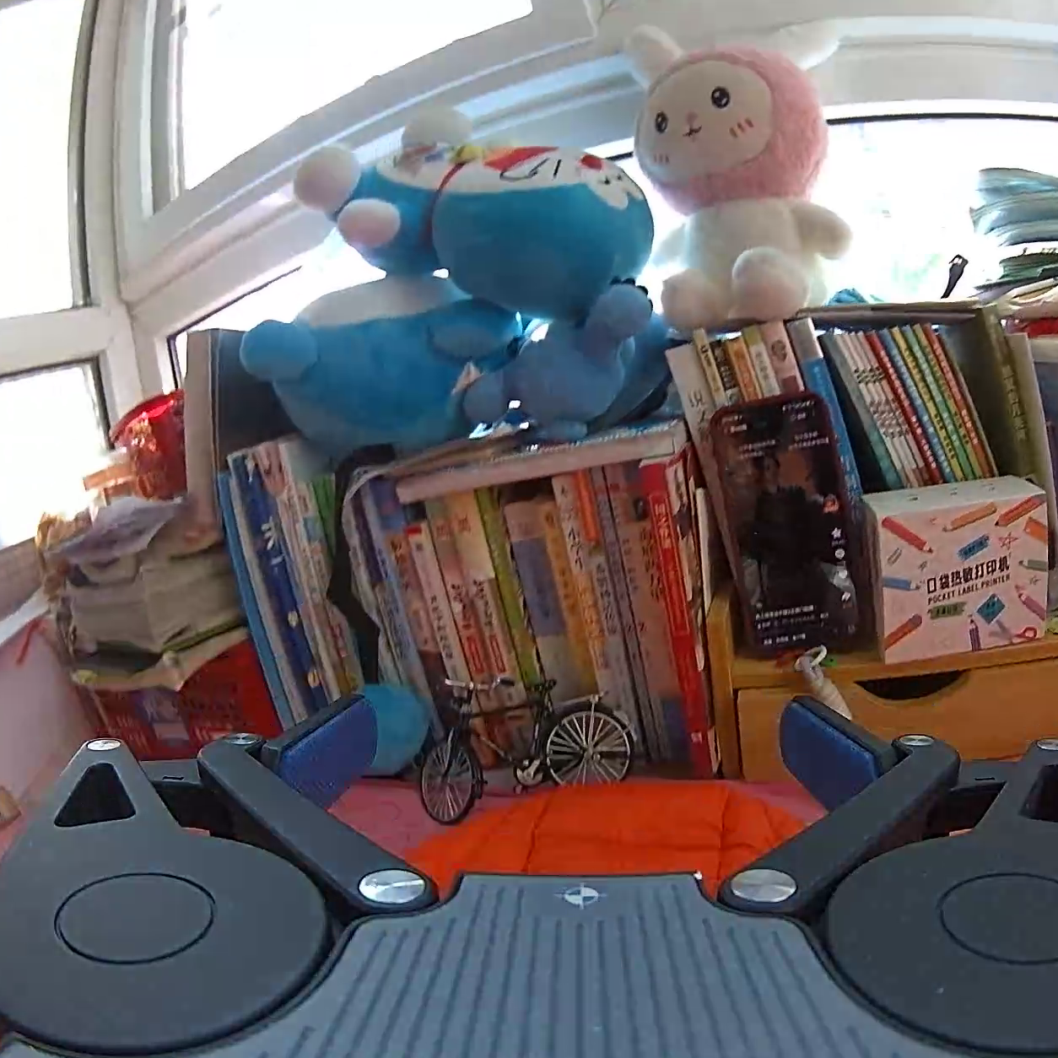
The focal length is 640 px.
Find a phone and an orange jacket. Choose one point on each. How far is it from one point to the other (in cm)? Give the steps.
Phone: at (791, 524), depth ~ 36.8 cm
Orange jacket: at (610, 832), depth ~ 32.8 cm
Difference in the image plane ~ 20.5 cm
Depth difference = 36.8 - 32.8 = 4.0 cm
Straight-line distance = sqrt(difference in the image plane**2 + depth difference**2) = sqrt(20.5**2 + 4.0**2) = 20.9 cm
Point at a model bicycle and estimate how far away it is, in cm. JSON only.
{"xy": [526, 747], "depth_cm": 43.8}
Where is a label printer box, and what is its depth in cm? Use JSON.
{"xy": [960, 566], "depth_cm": 30.9}
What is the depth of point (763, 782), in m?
0.376
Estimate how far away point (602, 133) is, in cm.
43.7
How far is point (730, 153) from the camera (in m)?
0.347
